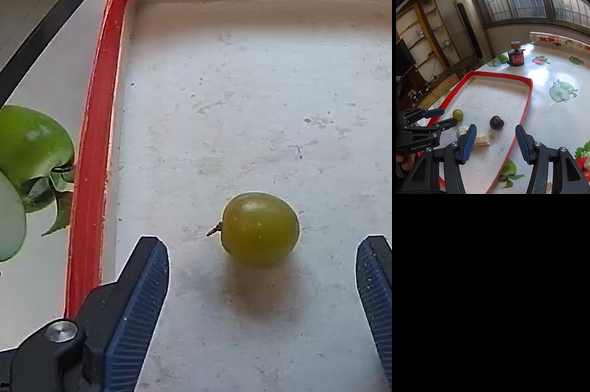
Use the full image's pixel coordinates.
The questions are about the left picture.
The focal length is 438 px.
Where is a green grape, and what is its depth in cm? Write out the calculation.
Pixel: (260, 227)
Edges: (222, 214), (295, 245)
Span in pixels = √((295 - 222)² + (245 - 214)²) = 79 px
Actual span ≈ 2.8 cm
Depth = focal length · actual span / span in pixels = 438 · 2.8 / 79 = 15.5 cm
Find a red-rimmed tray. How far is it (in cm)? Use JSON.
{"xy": [92, 122], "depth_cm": 15.8}
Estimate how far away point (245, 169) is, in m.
0.18
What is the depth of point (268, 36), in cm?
22.6
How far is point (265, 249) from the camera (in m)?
0.14
